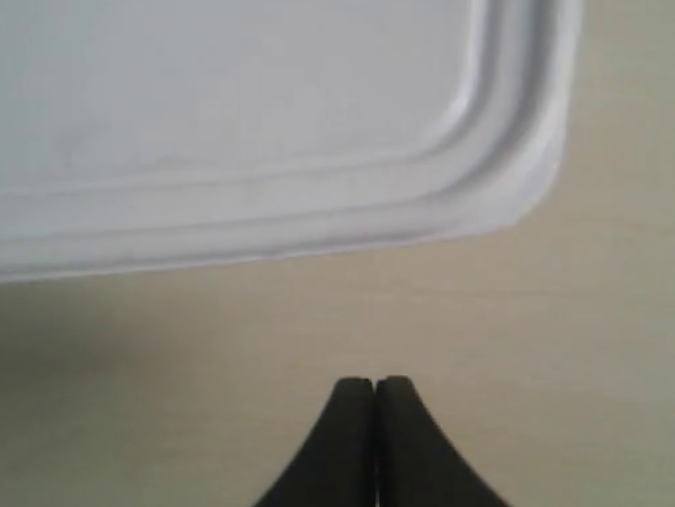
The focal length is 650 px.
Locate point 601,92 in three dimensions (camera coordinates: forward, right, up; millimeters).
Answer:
(161, 66, 40)

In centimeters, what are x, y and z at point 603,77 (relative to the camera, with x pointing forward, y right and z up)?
(16.1, 6.6, 4.4)

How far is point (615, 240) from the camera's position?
0.162 metres

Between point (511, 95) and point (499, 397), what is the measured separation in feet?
0.252

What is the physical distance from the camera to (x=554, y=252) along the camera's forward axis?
0.163 m

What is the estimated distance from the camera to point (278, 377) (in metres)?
0.173

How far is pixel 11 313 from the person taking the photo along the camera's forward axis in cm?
18.1

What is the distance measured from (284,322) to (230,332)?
0.014m

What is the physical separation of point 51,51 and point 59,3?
0.042 feet

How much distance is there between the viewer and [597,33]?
0.161 m

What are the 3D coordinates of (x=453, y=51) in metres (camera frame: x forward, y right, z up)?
(0.165, 0.029, 0.051)

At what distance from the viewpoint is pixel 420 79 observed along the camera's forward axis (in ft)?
0.546

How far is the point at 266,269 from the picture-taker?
0.173m

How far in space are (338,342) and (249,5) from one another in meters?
0.090

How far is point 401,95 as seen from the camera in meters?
0.167

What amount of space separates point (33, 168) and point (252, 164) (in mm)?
59

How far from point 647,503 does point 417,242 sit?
0.284 feet

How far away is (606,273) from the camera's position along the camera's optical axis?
16.2 centimetres
